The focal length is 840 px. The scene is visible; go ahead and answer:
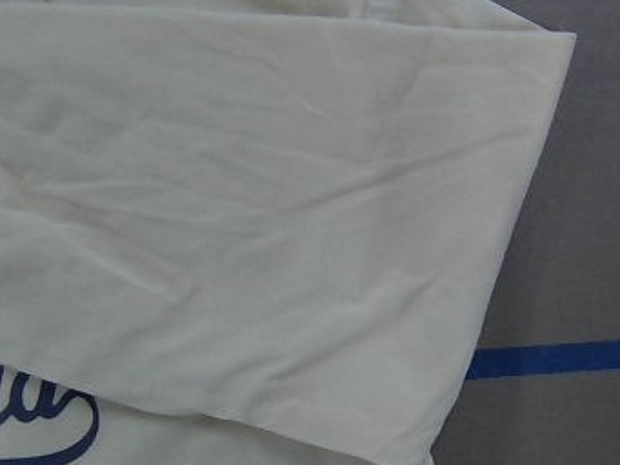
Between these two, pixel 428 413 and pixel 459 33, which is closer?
pixel 428 413

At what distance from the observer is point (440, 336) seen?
271 millimetres

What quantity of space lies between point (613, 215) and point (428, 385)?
0.088 m

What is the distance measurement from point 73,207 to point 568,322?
6.82 inches

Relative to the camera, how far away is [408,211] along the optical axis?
0.281 m

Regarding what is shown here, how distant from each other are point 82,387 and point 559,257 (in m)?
0.166

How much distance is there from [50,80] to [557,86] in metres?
0.174

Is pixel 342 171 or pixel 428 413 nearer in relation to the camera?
pixel 428 413

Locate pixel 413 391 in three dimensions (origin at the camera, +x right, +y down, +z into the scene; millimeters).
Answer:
(33, 51, 265)

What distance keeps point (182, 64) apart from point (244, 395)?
116mm

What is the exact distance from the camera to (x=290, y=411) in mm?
273

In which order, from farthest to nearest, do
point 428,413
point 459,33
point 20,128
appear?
point 20,128, point 459,33, point 428,413

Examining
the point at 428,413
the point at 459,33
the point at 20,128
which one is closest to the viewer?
the point at 428,413

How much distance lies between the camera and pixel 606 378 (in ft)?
0.904

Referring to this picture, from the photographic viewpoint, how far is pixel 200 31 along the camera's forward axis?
0.987ft

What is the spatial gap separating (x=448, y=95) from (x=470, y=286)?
6.5cm

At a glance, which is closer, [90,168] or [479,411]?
[479,411]

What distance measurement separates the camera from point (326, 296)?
0.281m

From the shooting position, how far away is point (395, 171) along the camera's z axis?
11.14 inches

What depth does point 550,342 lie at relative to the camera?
27.9cm

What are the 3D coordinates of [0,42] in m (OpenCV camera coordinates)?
(-0.106, -0.065, 0.308)

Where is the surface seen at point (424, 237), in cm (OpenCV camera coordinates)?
(3.8, 0.1, 27.9)

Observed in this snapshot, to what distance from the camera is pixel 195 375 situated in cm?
28.0
